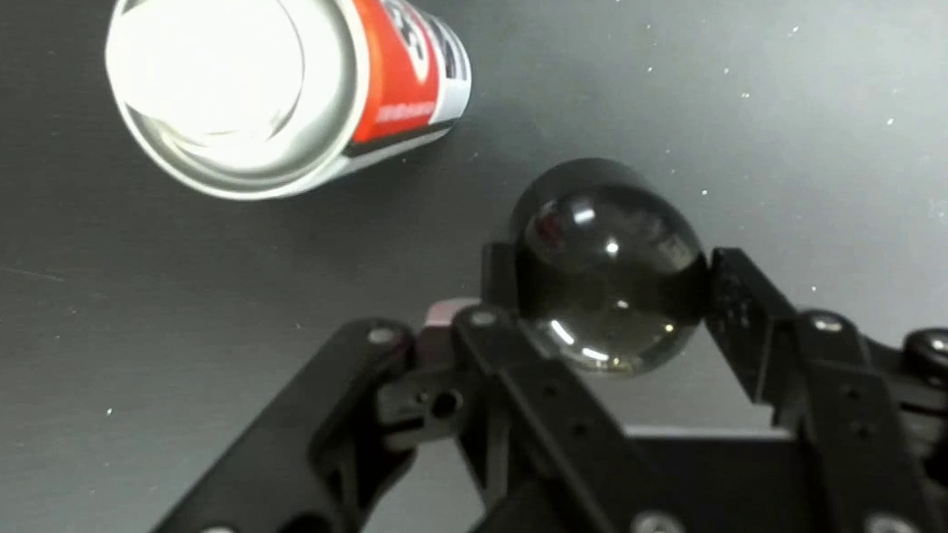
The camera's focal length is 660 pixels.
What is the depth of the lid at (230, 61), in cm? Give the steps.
Physical span ≈ 3.3 cm
Edge pixels: (106, 61), (302, 61)
Apparent span = 302 - 106 = 196 px
Depth = focal length · physical span / apparent span = 660 · 3.3 / 196 = 11.1 cm
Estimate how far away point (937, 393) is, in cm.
11.2
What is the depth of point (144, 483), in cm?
30.8
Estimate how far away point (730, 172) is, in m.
0.258
